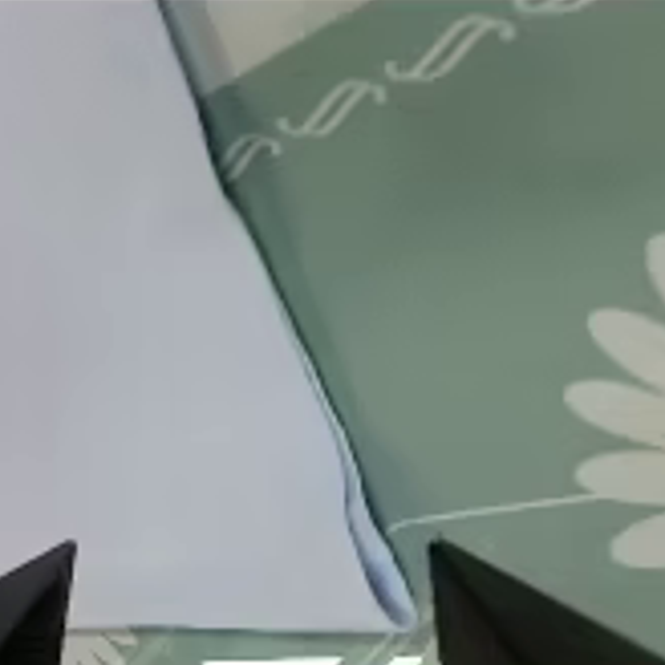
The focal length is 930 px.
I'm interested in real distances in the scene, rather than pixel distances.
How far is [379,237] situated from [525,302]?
45 millimetres

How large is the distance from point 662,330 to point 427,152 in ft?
0.241

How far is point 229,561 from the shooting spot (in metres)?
0.335

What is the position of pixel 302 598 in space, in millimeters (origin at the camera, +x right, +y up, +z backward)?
(-10, -93, -322)

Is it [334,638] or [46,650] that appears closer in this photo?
[46,650]

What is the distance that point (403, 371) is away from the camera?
273 millimetres

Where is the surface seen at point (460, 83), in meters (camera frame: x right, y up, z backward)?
(0.031, 0.062, -0.239)

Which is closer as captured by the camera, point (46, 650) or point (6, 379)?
point (46, 650)

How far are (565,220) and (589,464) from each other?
0.065 m

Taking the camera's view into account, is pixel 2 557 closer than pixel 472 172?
No

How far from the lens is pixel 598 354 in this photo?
0.243 metres

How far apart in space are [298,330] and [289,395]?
22mm

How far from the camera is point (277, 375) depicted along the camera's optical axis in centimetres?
29.6

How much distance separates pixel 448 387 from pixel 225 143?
0.320 feet

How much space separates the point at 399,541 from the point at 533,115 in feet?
0.442

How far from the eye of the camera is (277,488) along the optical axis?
31.1cm

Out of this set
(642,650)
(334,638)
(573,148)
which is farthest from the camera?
(334,638)

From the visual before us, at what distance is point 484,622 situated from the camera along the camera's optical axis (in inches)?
6.48

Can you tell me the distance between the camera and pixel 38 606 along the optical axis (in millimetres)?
159

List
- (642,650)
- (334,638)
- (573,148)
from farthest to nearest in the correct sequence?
(334,638)
(573,148)
(642,650)

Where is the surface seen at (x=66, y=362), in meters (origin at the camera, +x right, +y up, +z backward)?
(-0.101, -0.011, -0.346)

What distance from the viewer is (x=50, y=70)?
30.4 cm

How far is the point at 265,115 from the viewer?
0.270m
